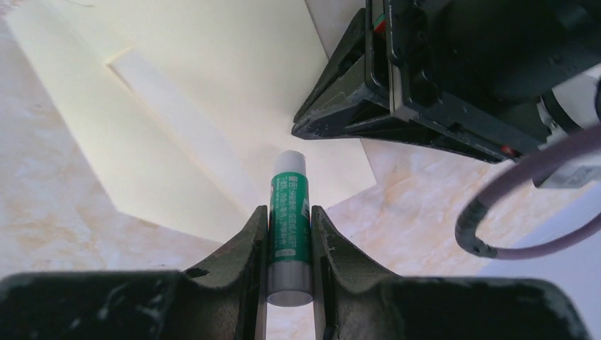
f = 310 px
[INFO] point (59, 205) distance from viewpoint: 21.2 centimetres
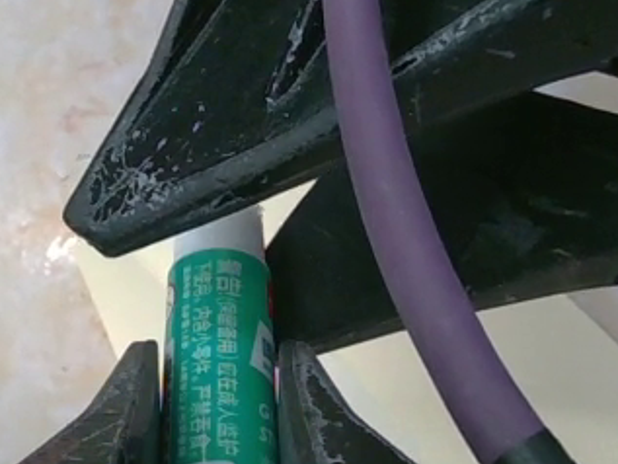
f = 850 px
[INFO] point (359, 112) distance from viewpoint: 9.7 centimetres
